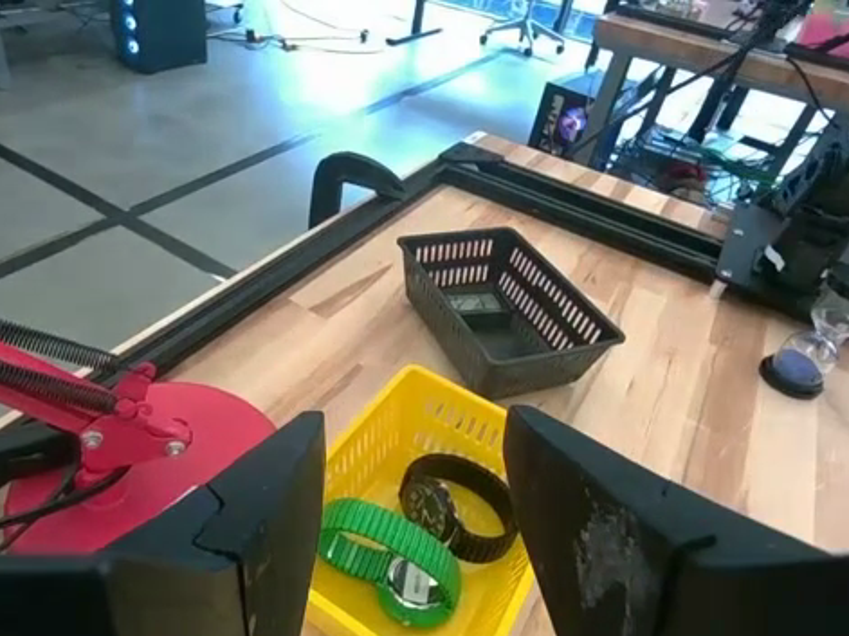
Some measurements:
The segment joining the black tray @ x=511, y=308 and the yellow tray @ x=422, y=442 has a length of 7.1 inches.
